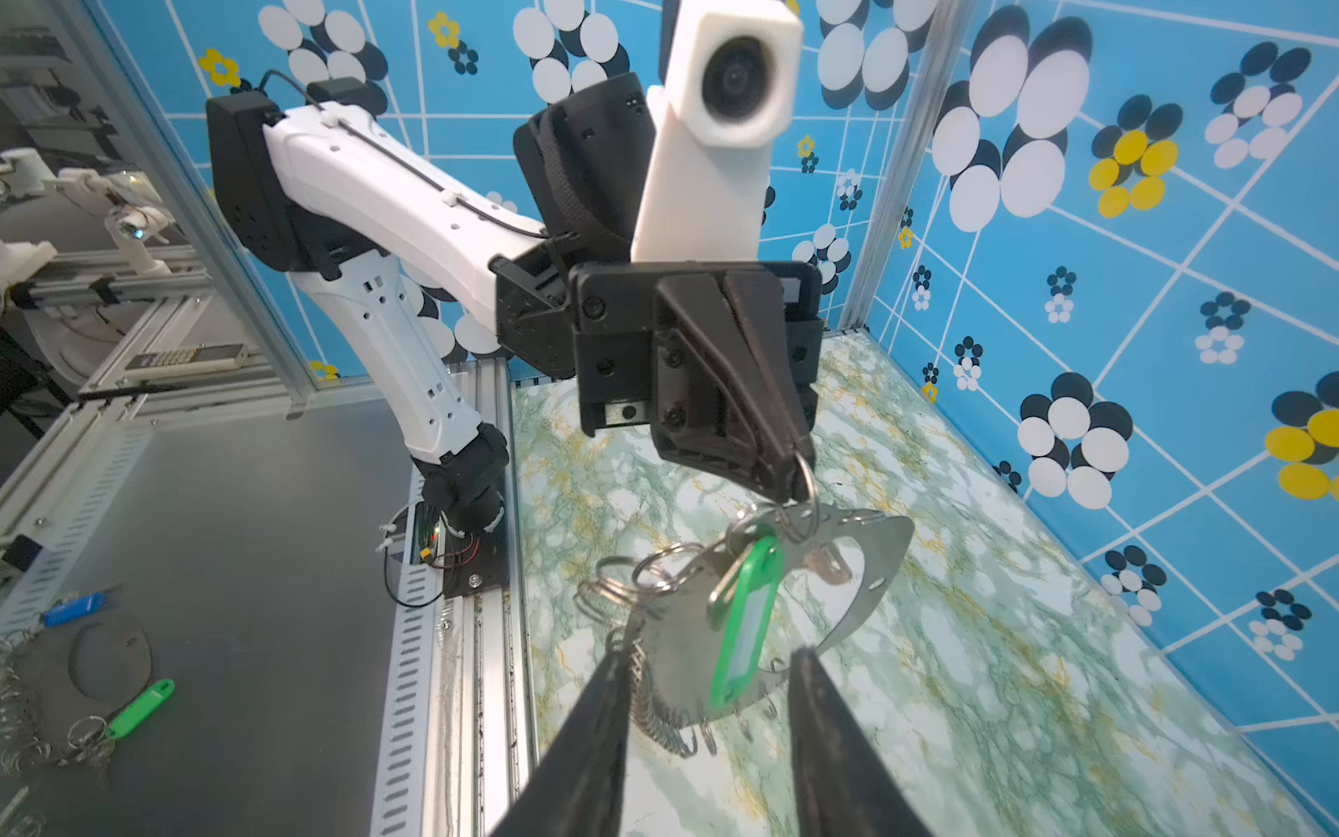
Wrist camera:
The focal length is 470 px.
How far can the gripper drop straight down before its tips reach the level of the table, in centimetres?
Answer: 39.3 centimeters
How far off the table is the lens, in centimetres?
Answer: 49.7 centimeters
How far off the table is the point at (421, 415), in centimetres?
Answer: 16.0 centimeters
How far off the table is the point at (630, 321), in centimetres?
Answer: 39.6 centimeters
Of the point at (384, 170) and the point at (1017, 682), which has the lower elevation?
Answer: the point at (1017, 682)
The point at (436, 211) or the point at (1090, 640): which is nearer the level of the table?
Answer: the point at (1090, 640)
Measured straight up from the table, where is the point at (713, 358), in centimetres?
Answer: 39.8 centimeters
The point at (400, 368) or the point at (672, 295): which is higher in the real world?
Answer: the point at (672, 295)
